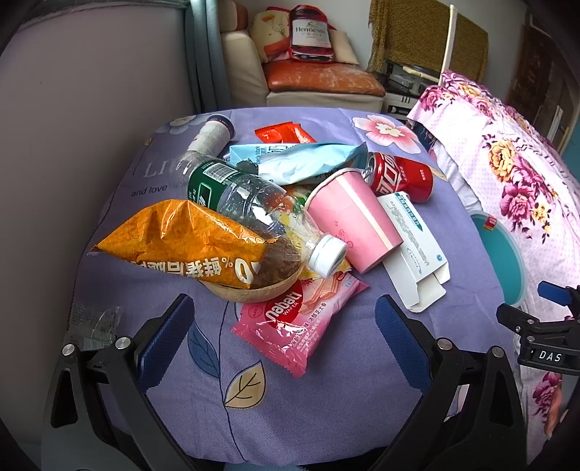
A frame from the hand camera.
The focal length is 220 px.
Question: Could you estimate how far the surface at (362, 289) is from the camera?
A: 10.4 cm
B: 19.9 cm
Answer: B

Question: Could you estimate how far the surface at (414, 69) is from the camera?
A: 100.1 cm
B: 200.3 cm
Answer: A

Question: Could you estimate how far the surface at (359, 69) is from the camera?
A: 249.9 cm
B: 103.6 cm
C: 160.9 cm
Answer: B

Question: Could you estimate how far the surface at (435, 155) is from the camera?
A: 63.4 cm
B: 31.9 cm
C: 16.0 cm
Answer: A

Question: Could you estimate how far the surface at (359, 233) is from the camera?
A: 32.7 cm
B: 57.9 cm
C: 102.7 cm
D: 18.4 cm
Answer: D

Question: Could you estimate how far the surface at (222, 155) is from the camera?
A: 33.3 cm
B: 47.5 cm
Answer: A

